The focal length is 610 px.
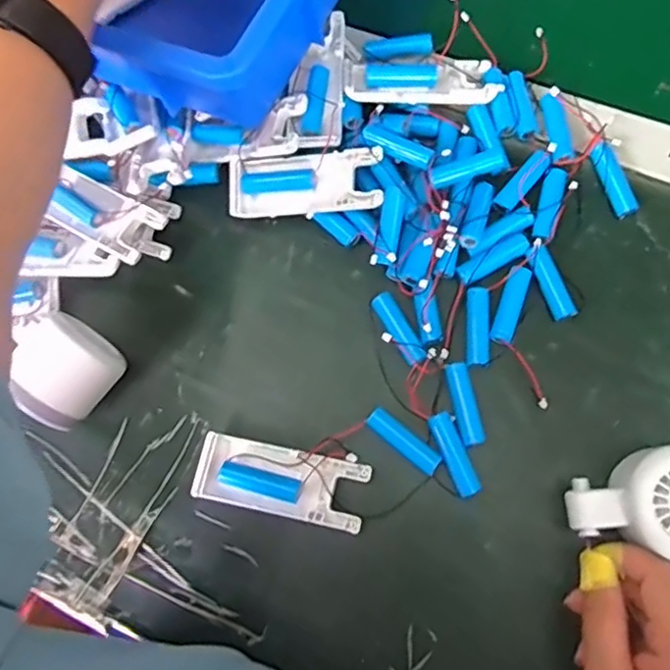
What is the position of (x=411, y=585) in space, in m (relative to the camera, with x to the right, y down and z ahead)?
(0.046, 0.147, 0.372)

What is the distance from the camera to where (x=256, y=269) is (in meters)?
0.43

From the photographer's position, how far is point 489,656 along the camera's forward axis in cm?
35.6

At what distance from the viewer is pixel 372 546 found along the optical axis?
0.38 metres

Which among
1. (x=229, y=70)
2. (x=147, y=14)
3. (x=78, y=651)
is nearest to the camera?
(x=78, y=651)

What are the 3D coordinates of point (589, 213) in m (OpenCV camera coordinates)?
(0.172, -0.082, 0.403)

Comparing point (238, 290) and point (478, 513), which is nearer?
point (478, 513)

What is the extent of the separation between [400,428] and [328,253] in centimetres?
13.0

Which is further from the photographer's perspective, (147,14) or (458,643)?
(147,14)

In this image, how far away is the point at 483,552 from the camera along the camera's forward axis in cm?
36.9

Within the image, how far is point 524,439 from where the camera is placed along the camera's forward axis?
14.97 inches

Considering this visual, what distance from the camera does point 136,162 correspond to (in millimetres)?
434

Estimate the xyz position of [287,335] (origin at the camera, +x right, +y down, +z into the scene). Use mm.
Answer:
(-32, 0, 419)

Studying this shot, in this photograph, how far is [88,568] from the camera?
39.9 cm

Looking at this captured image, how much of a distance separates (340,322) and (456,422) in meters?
0.10

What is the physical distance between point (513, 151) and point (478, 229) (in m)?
0.07

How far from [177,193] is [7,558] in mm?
278

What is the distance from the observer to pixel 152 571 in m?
0.39

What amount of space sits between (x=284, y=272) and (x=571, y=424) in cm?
21.3

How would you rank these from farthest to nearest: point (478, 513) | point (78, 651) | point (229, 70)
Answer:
point (478, 513) → point (229, 70) → point (78, 651)

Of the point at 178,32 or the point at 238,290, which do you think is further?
the point at 178,32

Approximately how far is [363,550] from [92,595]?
0.548 ft

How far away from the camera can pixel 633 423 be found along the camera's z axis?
370 millimetres
